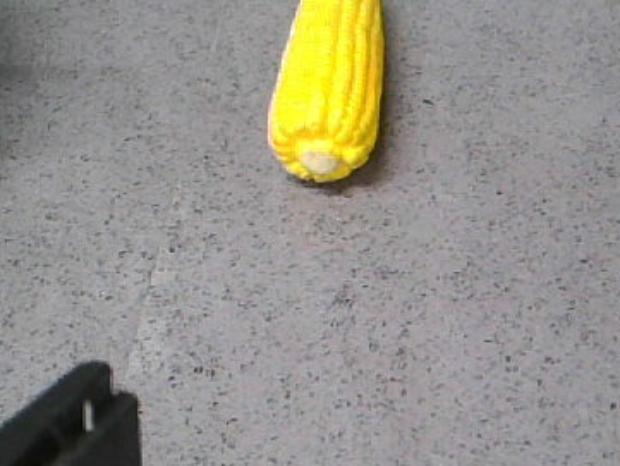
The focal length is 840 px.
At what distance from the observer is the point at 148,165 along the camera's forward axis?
1.398ft

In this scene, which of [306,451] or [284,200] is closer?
[306,451]

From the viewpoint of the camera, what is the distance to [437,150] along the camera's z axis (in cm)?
41.2

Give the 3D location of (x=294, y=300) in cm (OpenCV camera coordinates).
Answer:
(-0.6, 2.8, 36.0)

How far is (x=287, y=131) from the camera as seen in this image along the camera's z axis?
0.376m

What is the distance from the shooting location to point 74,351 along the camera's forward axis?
35.5cm

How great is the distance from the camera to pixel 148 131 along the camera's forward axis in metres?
0.445

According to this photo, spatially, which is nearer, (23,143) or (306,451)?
(306,451)

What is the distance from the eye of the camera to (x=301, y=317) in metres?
0.353

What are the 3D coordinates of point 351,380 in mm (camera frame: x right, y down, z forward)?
(16, 57, 330)

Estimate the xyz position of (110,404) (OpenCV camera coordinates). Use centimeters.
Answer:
(-2.4, 2.1, 10.8)

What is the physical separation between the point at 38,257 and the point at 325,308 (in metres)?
0.135

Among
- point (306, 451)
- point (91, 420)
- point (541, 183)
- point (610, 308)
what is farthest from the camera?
point (541, 183)

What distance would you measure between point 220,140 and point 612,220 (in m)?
0.196

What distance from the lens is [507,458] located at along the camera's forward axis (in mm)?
301

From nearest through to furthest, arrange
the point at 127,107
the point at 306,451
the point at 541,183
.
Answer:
the point at 306,451 → the point at 541,183 → the point at 127,107

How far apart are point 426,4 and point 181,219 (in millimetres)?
210

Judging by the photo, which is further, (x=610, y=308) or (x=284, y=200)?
(x=284, y=200)

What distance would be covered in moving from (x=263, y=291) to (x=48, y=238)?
0.354 feet

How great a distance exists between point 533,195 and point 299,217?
0.109 metres

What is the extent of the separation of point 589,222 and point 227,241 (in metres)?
0.163

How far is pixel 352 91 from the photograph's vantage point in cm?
38.7

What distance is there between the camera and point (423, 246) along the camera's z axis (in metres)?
0.371
